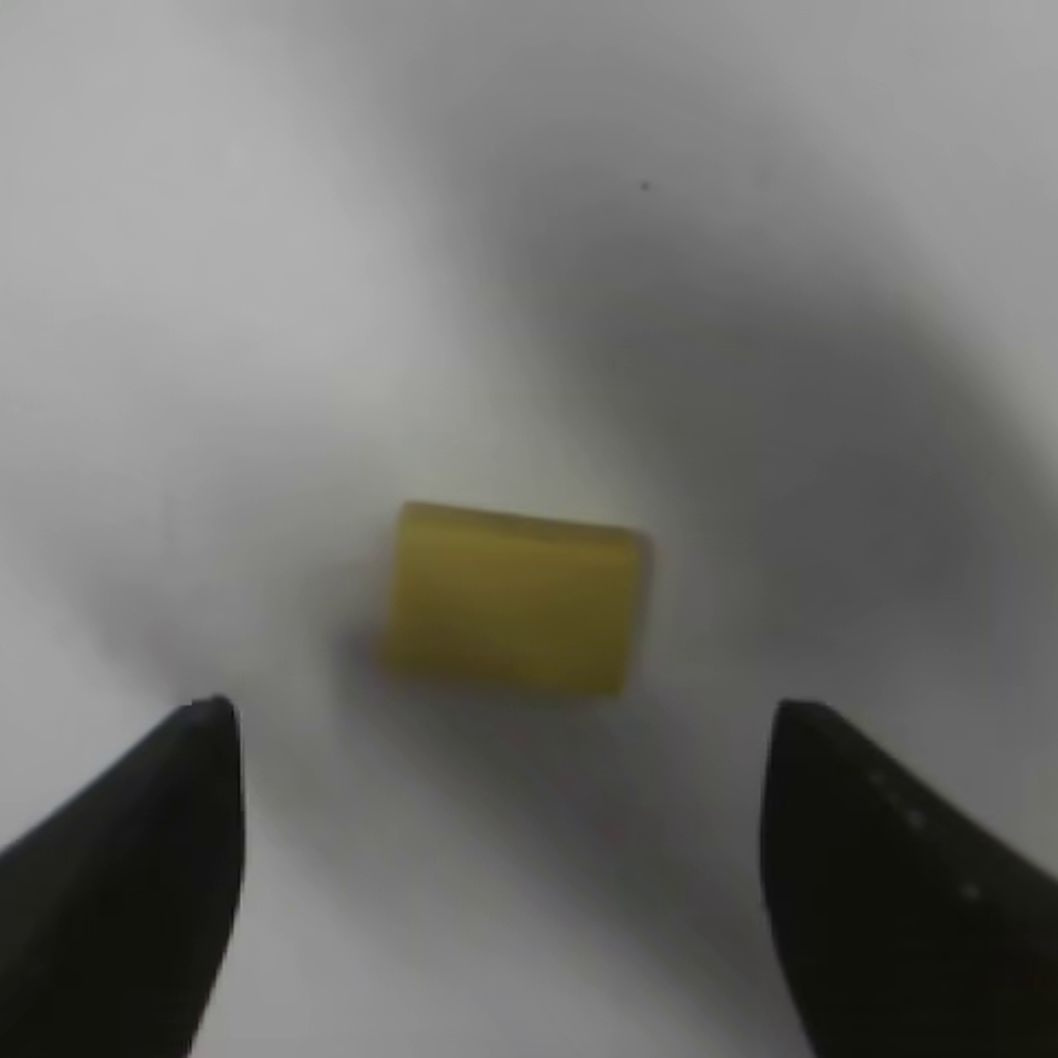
Determine the physical width of the yellow eraser at (514,600). Measure in millimeters. Number only.
21

I need the length of the yellow eraser at (514,600). Measure in millimeters. Number only.
30

